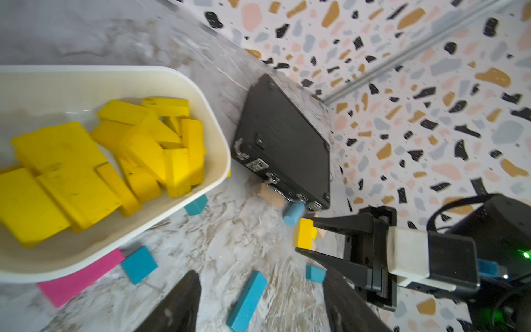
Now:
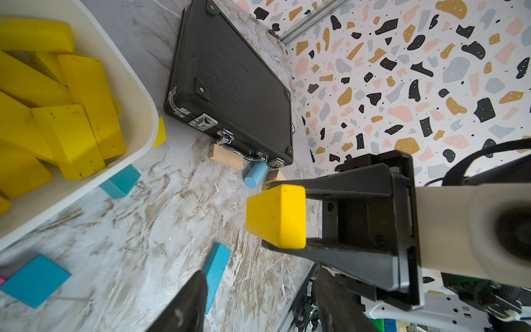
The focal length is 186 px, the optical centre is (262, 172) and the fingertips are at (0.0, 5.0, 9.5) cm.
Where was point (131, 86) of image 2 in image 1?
[216, 137]
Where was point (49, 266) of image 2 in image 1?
[147, 256]
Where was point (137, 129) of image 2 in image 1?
[214, 166]
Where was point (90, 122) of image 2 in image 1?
[189, 160]
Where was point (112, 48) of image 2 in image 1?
[211, 114]
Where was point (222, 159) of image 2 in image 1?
[267, 196]
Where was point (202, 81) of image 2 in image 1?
[261, 135]
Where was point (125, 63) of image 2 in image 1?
[217, 123]
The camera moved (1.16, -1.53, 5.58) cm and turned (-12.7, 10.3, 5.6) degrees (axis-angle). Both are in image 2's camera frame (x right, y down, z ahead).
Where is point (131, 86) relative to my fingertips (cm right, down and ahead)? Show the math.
Match in image 1: (216, 137)
Lens distortion: small
Corrected for the turn = (216, 137) rotated by (12.7, -10.3, -5.6) degrees = (168, 95)
Parallax in x = 168 - 131 = 37 px
Pixels from centre = 168 - 262 = -94 px
Depth = (focal length * move right - pixels from centre * move ahead) / parallax = (186 * 1.16 - (-94) * 5.58) / 37 = (215.76 - (-524.52)) / 37 = 740.28 / 37 = 20.0 cm
Right of the camera ~ -14.0 cm
Down from the camera ~ -8.7 cm
From the fingertips = (right, down, depth) - fingertips = (-14.0, -8.7, 20.0) - (0.0, 5.0, 9.5) = (-14.0, -13.7, 10.5) cm
Between the fingers? no
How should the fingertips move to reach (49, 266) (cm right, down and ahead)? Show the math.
Match in image 1: (147, 256)
Lens distortion: small
Corrected for the turn = (147, 256) rotated by (12.7, -10.3, -5.6) degrees = (115, 230)
Parallax in x = 115 - 49 = 66 px
Pixels from centre = 115 - 262 = -147 px
Depth = (focal length * move right - pixels from centre * move ahead) / parallax = (186 * 1.16 - (-147) * 5.58) / 66 = (215.76 - (-820.26)) / 66 = 1036.02 / 66 = 15.7 cm
Right of the camera ~ -18.1 cm
Down from the camera ~ 7.4 cm
From the fingertips = (right, down, depth) - fingertips = (-18.1, 7.4, 15.7) - (0.0, 5.0, 9.5) = (-18.1, 2.4, 6.2) cm
Between the fingers? no
